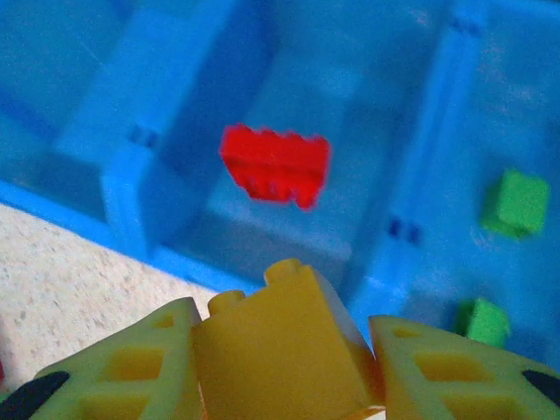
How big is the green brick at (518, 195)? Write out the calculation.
True span ~ 4.6 cm
Edge pixels: (508, 234), (525, 174)
Span in the image = sqrt((525 - 508)**2 + (234 - 174)**2) = 62 px
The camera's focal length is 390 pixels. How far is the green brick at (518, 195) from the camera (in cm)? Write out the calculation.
Depth = focal length * true span / span in the image = 390 * 4.6 / 62 = 28.9 cm
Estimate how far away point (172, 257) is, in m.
0.252
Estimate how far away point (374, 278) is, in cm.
19.0
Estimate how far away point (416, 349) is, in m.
0.070
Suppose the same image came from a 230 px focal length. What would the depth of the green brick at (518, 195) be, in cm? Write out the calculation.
Depth = focal length * true span / span in the image = 230 * 4.6 / 62 = 17.1 cm
